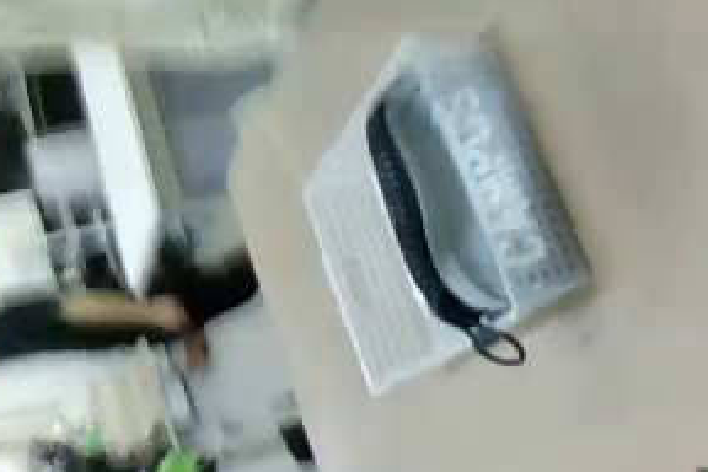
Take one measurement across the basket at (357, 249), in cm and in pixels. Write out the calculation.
Real span ≈ 19.5 cm
Opposite edges: (383, 67), (485, 347)
Apparent span = sqrt((485 - 383)^2 + (347 - 67)^2) = 298 px
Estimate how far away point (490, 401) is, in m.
0.718
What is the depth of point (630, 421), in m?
0.565
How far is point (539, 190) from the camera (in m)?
0.570
